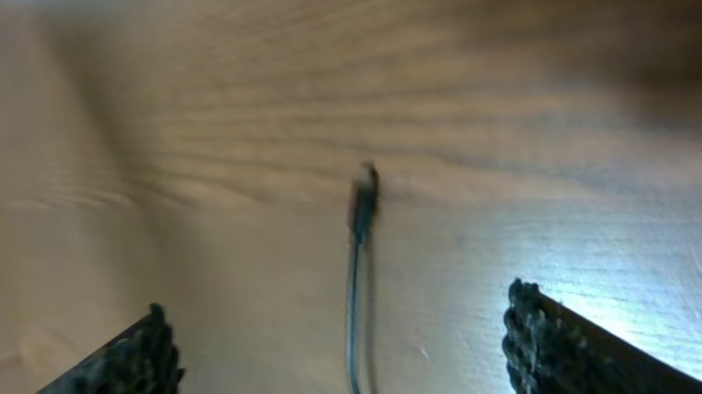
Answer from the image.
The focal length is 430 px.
Operator: Can you tell if the spot at pixel <389, 320> is more than 40 cm away from the camera?
Robot: No
Operator: the depth at the spot at pixel <653, 298> (centimeters)?
Robot: Approx. 14.5 cm
Operator: Is the spot at pixel <523, 214> nearer than 40 cm to the camera or not?
Robot: Yes
Operator: For this image, determine the depth of the spot at pixel <607, 3>. (in centimeters)
Robot: Approx. 13.4 cm
Operator: What's the camera depth reading for the spot at pixel <539, 244> (centimeters)?
Robot: Approx. 16.3 cm
Operator: Camera-wise, the spot at pixel <141, 59> or the spot at pixel <399, 252>, which is closer?
Robot: The spot at pixel <399, 252>
Operator: From the spot at pixel <539, 244>, how far is the spot at pixel <389, 320> (centimeters)?
Robot: Approx. 8.3 cm
Operator: The spot at pixel <399, 252> is how far from the spot at pixel <607, 3> (centimeters)?
Robot: Approx. 12.3 cm
